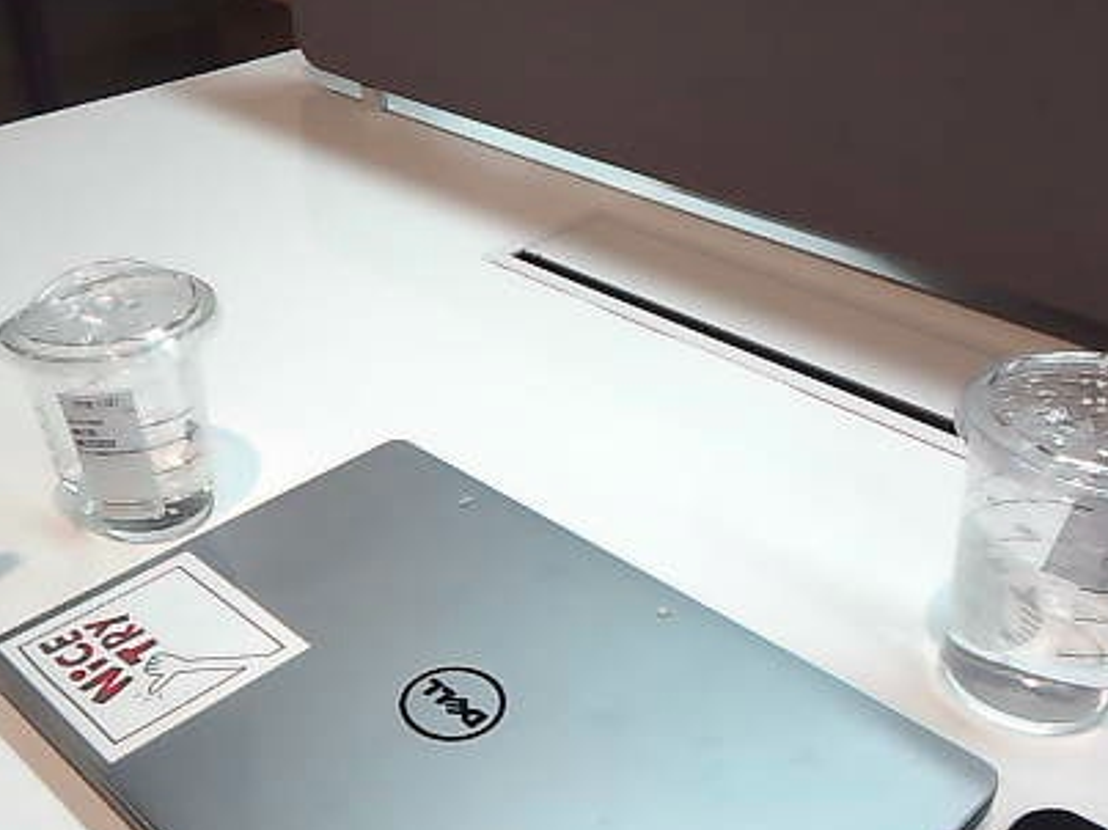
If this photo were flipped top-to-bottom, would the cup be to the left or right of the silver Dell laptop? right
To make the cup bump the round Dell logo by a sideways shove, should the shove go leftward or rightward, as the camera sees it? leftward
